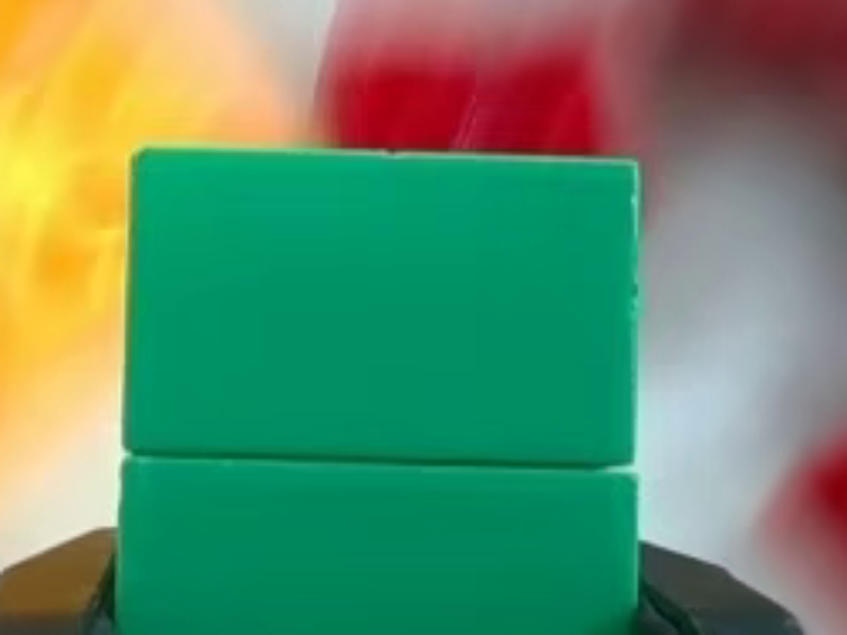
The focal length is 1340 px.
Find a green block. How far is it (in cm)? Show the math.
Position in the image: (332, 305)
Endpoints: (131, 301), (637, 314)
Apparent size = √((637 − 131)² + (314 − 301)²) = 506 px
Physical size ≈ 3.2 cm
Distance = focal length × physical size ÷ apparent size = 1340 × 3.2 ÷ 506 = 8.5 cm
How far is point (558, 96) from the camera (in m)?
0.16
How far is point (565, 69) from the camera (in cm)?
16.2
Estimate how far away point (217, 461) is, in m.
0.09
